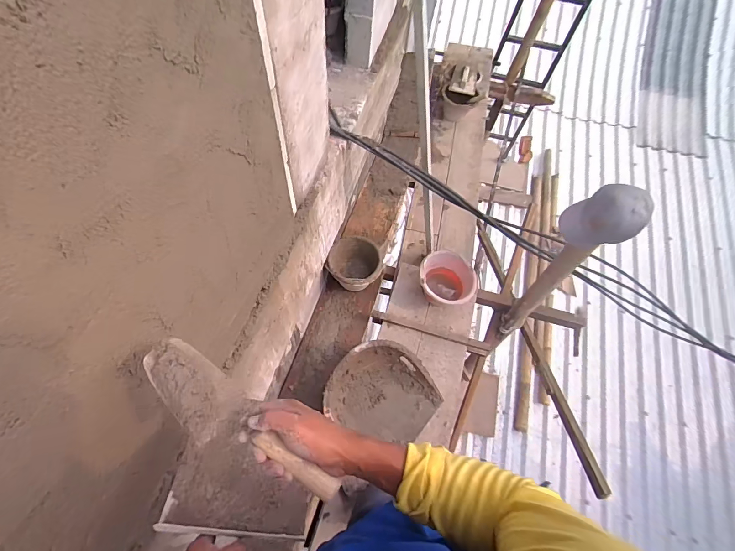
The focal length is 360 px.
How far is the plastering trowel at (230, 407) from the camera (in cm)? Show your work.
Endpoints: (149, 351), (327, 502)
Actual size ~ 30.6 cm
Size in pixels = sqrt((327 - 149)**2 + (502 - 351)**2) = 233 px
Distance from the camera = focal length * actual size / size in pixels = 360 * 30.6 / 233 = 47.3 cm
